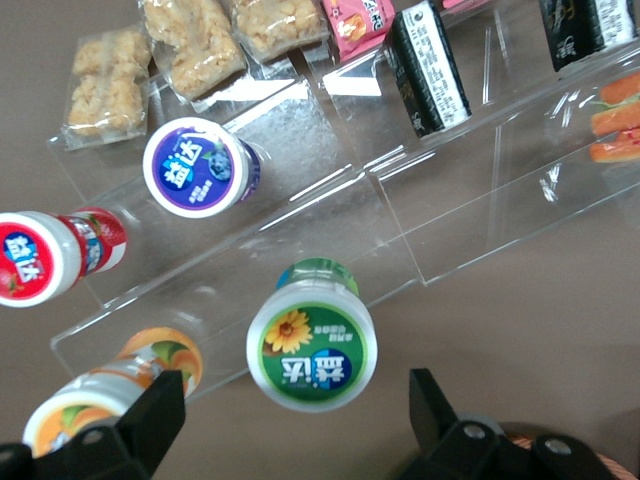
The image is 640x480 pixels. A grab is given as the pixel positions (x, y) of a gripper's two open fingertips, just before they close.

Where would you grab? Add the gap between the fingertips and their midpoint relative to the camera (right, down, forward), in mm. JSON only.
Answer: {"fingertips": [[206, 229], [212, 108]], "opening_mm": 75, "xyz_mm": [-72, -44, 239]}

